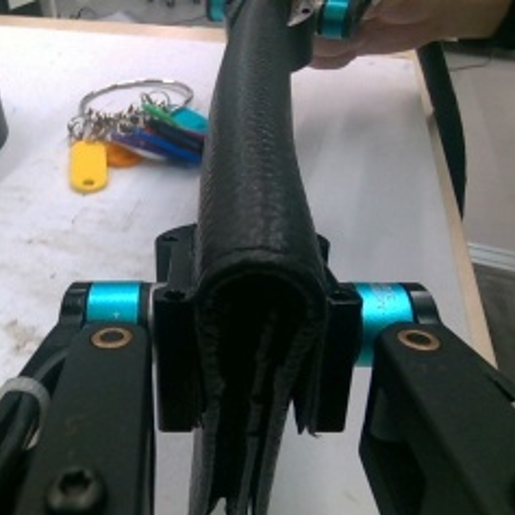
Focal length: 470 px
The yellow tag at (88, 151) gets reached by a sideways scan starting at the image centre if the scan goes which way, right or left?
Answer:
left
Which of the image's two halves, left or right, should you print if you want the yellow tag at (88, 151) out of the print?
Answer:
right
